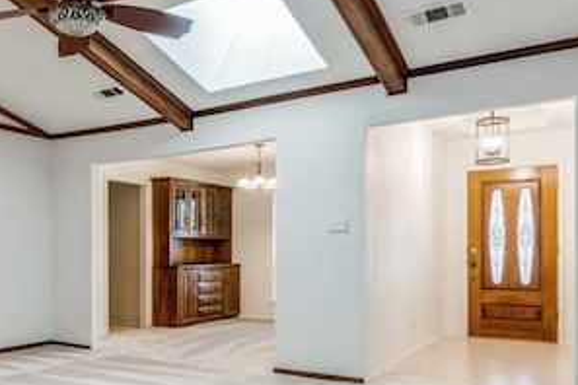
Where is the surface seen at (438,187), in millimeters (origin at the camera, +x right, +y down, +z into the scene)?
(1827, -23, 8284)

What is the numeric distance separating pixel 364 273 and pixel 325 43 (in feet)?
6.04

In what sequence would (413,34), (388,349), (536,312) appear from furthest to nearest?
(536,312), (388,349), (413,34)

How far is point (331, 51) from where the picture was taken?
486 cm

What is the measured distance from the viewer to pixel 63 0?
310 centimetres

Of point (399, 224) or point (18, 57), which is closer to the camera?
point (18, 57)

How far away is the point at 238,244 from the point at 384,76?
6.01 m

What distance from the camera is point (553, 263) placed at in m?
8.04

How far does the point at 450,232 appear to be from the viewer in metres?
8.60

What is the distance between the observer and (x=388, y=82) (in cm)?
495

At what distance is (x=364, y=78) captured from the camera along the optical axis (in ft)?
17.0

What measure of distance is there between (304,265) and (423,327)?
2576 mm

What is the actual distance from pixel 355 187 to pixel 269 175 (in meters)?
4.50

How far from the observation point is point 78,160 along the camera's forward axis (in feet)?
21.6

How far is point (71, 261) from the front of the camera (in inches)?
257

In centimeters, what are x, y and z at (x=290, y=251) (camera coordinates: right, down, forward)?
(0, 53, 542)

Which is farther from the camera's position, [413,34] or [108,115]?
[108,115]

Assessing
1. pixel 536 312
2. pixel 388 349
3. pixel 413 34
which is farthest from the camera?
pixel 536 312

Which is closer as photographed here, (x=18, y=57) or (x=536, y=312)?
(x=18, y=57)

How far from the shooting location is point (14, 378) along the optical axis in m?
4.67

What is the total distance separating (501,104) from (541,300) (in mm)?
4031

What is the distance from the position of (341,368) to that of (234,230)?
5548 millimetres

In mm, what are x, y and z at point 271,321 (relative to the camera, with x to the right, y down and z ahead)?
(-299, 2062, 9582)
